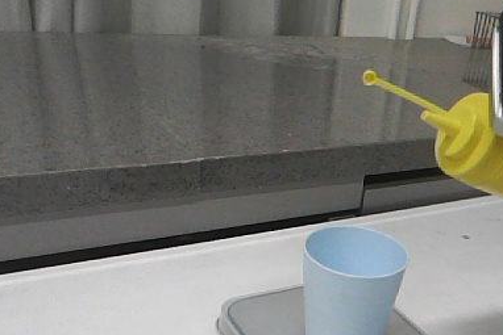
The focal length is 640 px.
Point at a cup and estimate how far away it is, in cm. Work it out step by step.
Location: (336, 293)
Opposite edges: (304, 294), (395, 294)
Apparent span = 395 - 304 = 91 px
True span ≈ 6.4 cm
Distance from the camera = focal length × true span / apparent span = 640 × 6.4 / 91 = 45.0 cm
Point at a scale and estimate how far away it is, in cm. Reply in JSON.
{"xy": [260, 326], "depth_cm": 50.2}
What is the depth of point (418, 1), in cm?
143.5
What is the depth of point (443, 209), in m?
0.847
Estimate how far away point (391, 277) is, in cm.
43.1
